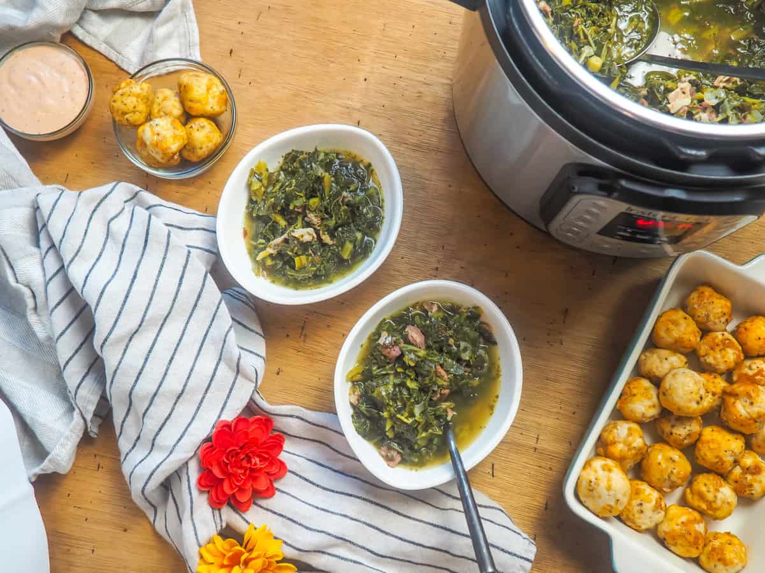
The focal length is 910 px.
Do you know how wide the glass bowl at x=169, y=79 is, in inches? Roughly 3.9 in.
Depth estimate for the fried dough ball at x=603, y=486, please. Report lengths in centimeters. 69.5 cm or so.
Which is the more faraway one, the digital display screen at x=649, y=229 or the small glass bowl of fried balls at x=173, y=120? Probably the small glass bowl of fried balls.
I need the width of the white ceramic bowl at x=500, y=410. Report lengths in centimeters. About 14.6 cm, judging by the image.
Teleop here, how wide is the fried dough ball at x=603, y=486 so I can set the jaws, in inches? Looks like 1.8 in.
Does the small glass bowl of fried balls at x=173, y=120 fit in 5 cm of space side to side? nope
